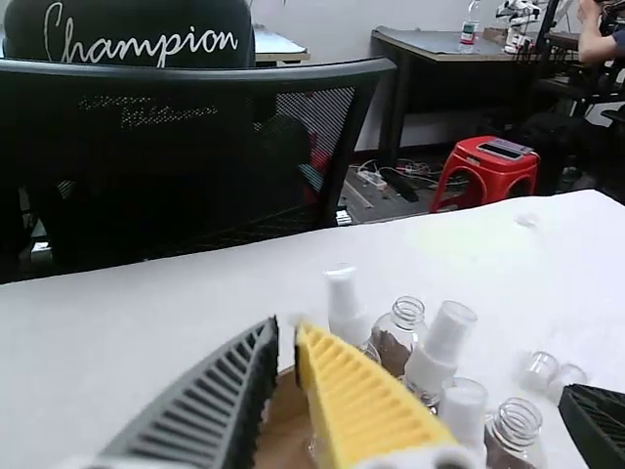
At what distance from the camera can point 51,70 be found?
48.3 centimetres

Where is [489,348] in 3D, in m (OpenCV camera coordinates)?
(0.159, 0.102, 0.401)

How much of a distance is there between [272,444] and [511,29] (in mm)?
2202

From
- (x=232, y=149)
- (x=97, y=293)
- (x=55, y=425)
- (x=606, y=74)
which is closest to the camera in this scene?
(x=55, y=425)

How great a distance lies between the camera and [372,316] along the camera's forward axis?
0.431m

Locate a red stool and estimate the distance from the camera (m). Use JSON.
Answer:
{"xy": [485, 169], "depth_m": 1.684}

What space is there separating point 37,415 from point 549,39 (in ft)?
7.065

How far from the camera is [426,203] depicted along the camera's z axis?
6.838ft

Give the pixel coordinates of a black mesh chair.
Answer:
(194,147)

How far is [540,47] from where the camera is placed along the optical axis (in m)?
1.916

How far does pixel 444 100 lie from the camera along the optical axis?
247.2cm

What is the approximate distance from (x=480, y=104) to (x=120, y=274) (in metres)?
2.508

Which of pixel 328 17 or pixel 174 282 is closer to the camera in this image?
pixel 174 282

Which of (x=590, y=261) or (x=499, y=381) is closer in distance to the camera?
(x=499, y=381)

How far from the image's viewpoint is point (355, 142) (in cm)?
73.2

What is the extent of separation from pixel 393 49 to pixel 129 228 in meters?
2.028

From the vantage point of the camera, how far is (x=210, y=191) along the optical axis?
0.709 meters

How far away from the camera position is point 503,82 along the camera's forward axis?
2.496 metres

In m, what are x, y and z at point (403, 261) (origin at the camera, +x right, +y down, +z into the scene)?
(0.103, 0.029, 0.504)
